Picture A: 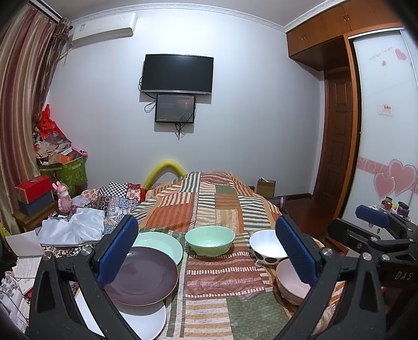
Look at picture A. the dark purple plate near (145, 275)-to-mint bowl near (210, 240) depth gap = 0.186m
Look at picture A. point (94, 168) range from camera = 1.570m
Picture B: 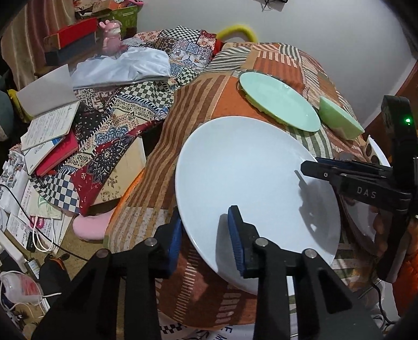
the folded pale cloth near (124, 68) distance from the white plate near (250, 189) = 0.565m
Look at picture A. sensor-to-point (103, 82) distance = 1.359m
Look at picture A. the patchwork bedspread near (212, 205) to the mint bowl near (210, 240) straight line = 0.251m
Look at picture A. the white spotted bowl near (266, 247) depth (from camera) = 0.453m
